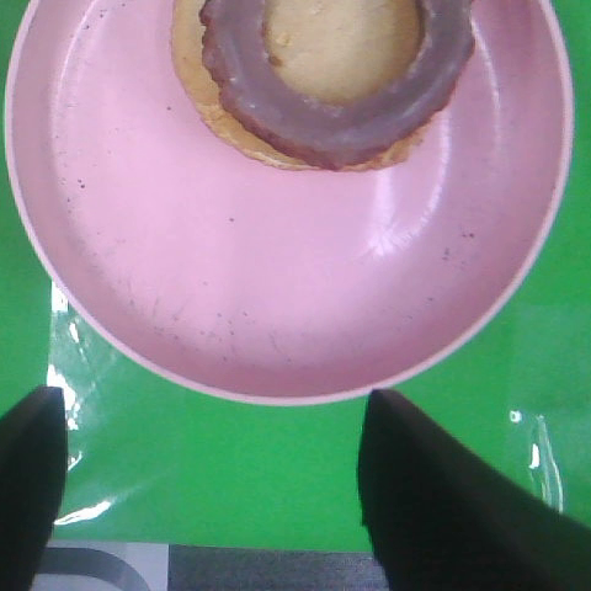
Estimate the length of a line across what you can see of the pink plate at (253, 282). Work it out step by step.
Actual size ≈ 20.1 cm
Edge pixels: (16, 201), (558, 201)
Size in the image = 558 - 16 = 542 px
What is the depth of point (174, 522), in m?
0.27
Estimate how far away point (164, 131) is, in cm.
25.3
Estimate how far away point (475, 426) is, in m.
0.27
